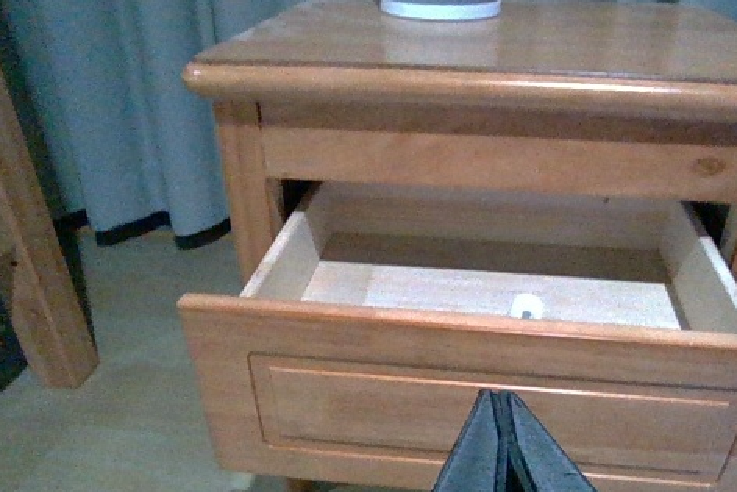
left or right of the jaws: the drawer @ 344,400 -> Left
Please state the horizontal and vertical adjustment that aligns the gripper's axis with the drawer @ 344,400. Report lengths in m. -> Left 0.065 meters and down 0.184 meters
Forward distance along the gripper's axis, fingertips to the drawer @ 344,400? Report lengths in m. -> About 0.218 meters
